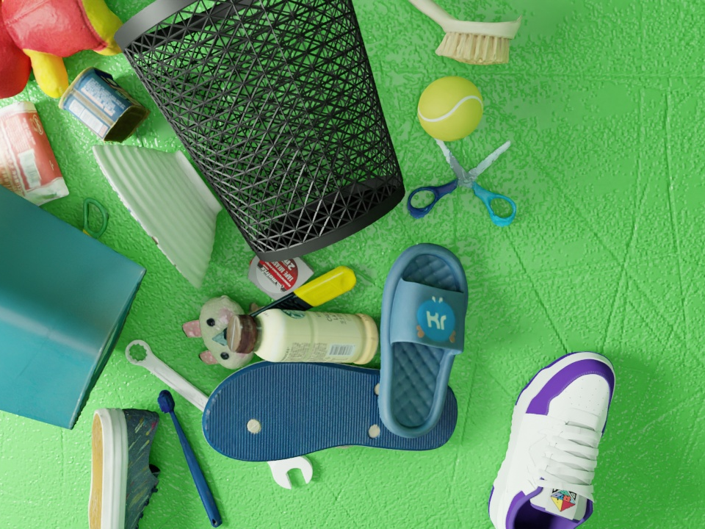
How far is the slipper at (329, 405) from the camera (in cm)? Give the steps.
Opposite edges: (202, 413), (457, 413)
Actual span across the view ≈ 29.3 cm
Span in pixels = 457 - 202 = 255 px
Focal length ≈ 670 px
Depth = focal length × actual span / span in pixels = 670 × 29.3 / 255 = 77.0 cm
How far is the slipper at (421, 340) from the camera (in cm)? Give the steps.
Opposite edges: (429, 243), (414, 437)
Actual span across the view ≈ 21.0 cm
Span in pixels = √((429 - 414)² + (437 - 243)²) = 195 px
Depth = focal length × actual span / span in pixels = 670 × 21.0 / 195 = 72.2 cm
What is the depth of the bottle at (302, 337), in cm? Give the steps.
Opposite edges: (226, 334), (378, 339)
Actual span across the view ≈ 16.3 cm
Span in pixels = √((378 - 226)² + (339 - 334)²) = 152 px
Depth = focal length × actual span / span in pixels = 670 × 16.3 / 152 = 71.8 cm
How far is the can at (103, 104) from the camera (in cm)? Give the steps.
Opposite edges: (72, 81), (135, 129)
Actual span across the view ≈ 8.2 cm
Span in pixels = √((135 - 72)² + (129 - 81)²) = 79 px
Depth = focal length × actual span / span in pixels = 670 × 8.2 / 79 = 69.5 cm
